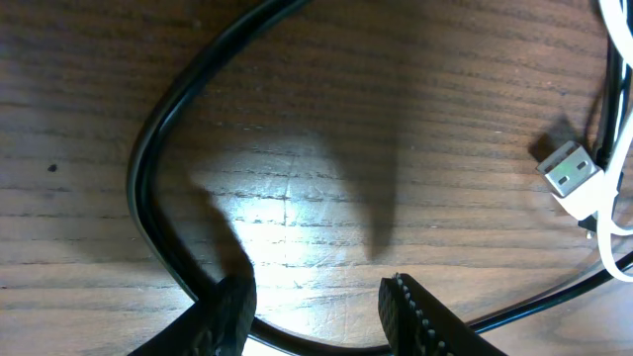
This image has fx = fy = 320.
Question: How far across, left or right, is the heavier-looking black curve @ (183, 84) from the jaws? Answer in a sentence.
Answer: Seen from the wrist camera, the heavier-looking black curve @ (183, 84) is offset from the fingertips by 25 millimeters to the left.

Question: Which direction, up or down in its own view, must the hand go to point right at the heavier-looking black curve @ (183, 84)? Answer in a sentence.
Answer: In image space, the end effector points at the heavier-looking black curve @ (183, 84) after moving up.

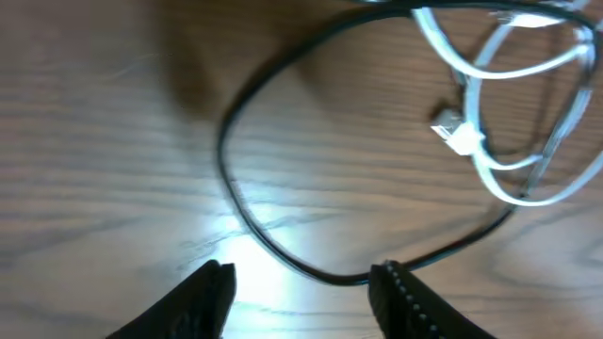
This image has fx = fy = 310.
Question: How far across, left or right, is the heavier-looking black curve @ (354, 18) from the jaws? Answer in a sentence.
Answer: Seen from the wrist camera, the heavier-looking black curve @ (354, 18) is offset from the fingertips by 24 millimeters to the right.

Question: Which direction, up or down in its own view, must the hand go to point right at the heavier-looking black curve @ (354, 18)? Answer in a sentence.
Answer: In image space, the end effector points at the heavier-looking black curve @ (354, 18) after moving up.

